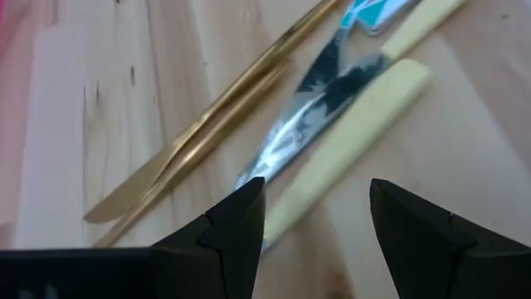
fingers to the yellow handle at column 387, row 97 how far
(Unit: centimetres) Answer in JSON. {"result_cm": 5}
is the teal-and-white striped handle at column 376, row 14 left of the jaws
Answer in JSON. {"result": false}
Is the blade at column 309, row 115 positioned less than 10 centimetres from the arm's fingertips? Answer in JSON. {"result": true}
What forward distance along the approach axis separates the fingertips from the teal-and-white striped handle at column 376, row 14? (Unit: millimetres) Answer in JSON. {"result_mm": 74}
